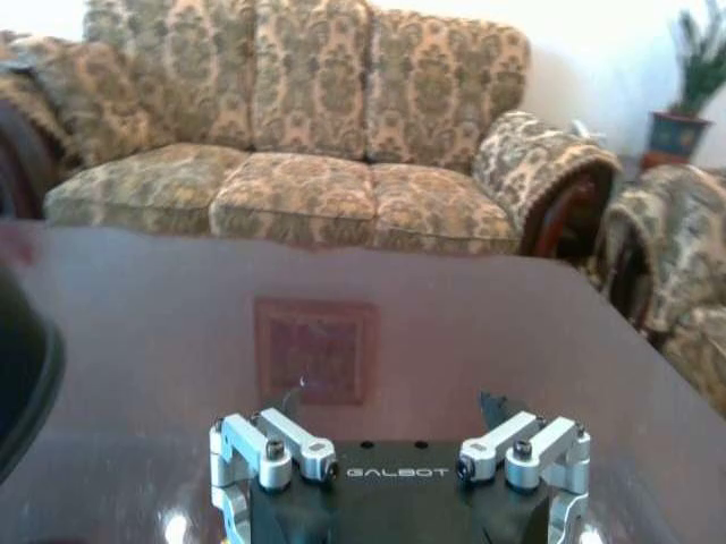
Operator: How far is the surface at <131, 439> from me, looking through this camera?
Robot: Roughly 464 mm
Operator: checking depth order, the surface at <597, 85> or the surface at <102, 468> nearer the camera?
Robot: The surface at <102, 468>
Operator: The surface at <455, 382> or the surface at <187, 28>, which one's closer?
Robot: The surface at <455, 382>
